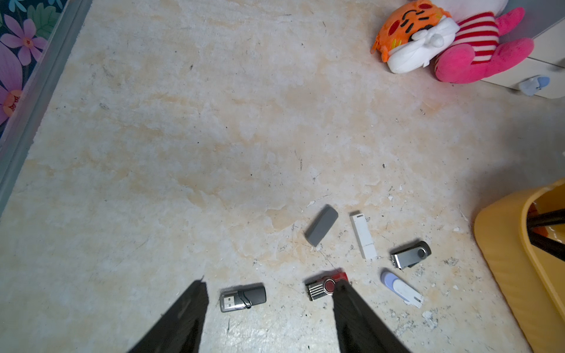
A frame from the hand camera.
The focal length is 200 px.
**If the gripper were to line up with the black flash drive at (240,299), would it shift left or right? Answer in a sentence.**
The black flash drive at (240,299) lies to the gripper's left.

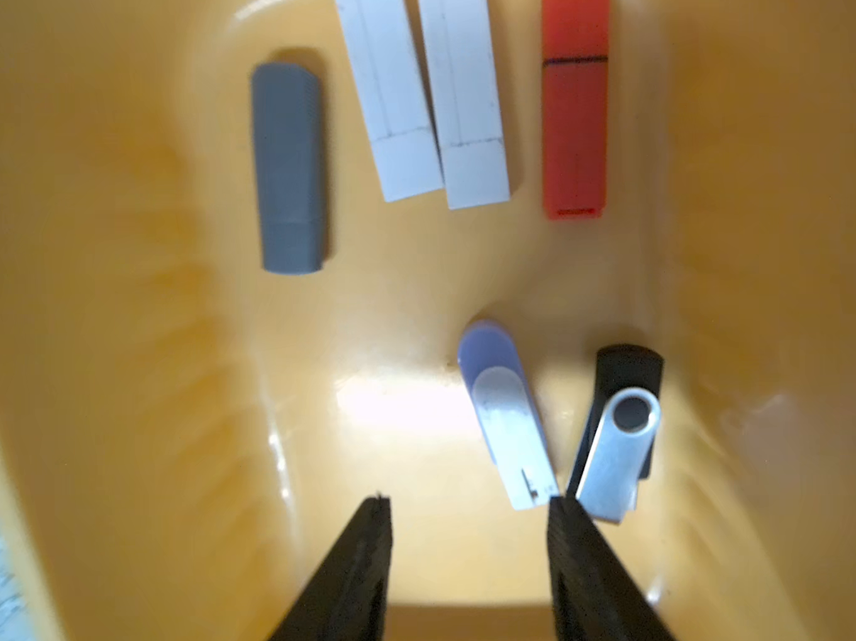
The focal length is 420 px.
**If the gripper were to line up with the orange-red drive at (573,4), would it shift left or right? Tell me briefly.**
The orange-red drive lies to the gripper's right.

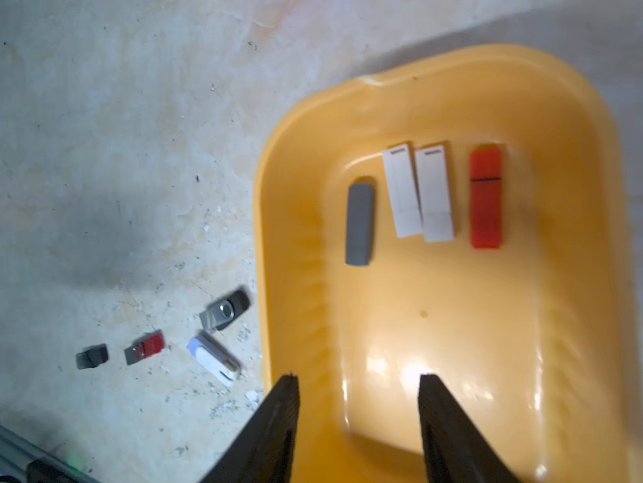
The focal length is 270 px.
**If the gripper were to line up with the red usb flash drive at (486,156), would it shift left or right? Answer in a sentence.**
The red usb flash drive at (486,156) lies to the gripper's right.

